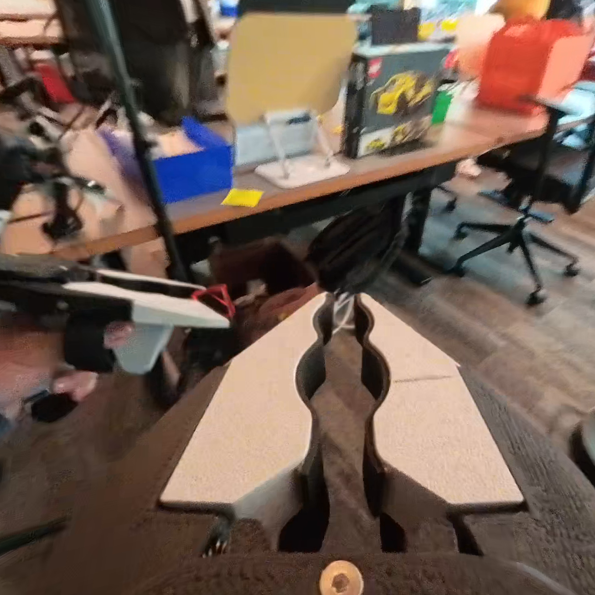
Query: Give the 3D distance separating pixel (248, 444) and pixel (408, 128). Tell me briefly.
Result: It comes to 1.35 metres.
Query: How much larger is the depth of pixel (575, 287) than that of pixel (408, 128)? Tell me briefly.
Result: 0.49 metres more distance.
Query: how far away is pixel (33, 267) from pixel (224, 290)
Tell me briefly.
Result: Just about 0.12 metres.
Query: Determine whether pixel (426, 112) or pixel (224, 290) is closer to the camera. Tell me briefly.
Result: Pixel (224, 290) is closer to the camera.
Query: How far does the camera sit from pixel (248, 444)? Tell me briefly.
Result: Its depth is about 0.07 metres.
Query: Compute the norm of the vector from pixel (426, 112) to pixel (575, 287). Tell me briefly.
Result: 1.24 metres
